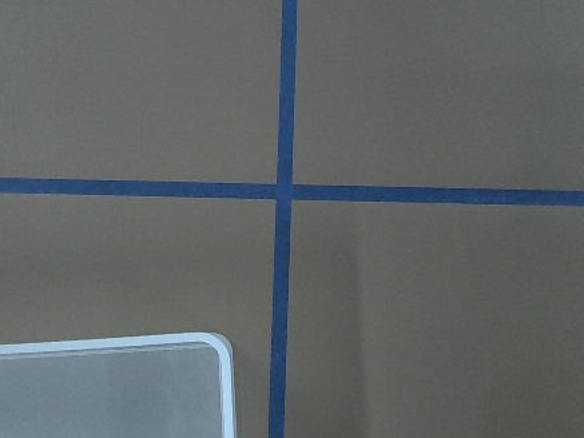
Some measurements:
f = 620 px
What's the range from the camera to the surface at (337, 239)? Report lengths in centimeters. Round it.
39 cm from the camera.
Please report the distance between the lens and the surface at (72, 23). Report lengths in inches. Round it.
16 in, roughly.
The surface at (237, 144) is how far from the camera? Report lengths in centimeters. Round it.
Depth: 40 cm.
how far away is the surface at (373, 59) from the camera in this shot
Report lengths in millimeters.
About 404 mm.
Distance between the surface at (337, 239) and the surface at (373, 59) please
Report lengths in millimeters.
The distance is about 118 mm.
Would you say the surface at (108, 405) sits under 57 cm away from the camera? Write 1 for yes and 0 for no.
1
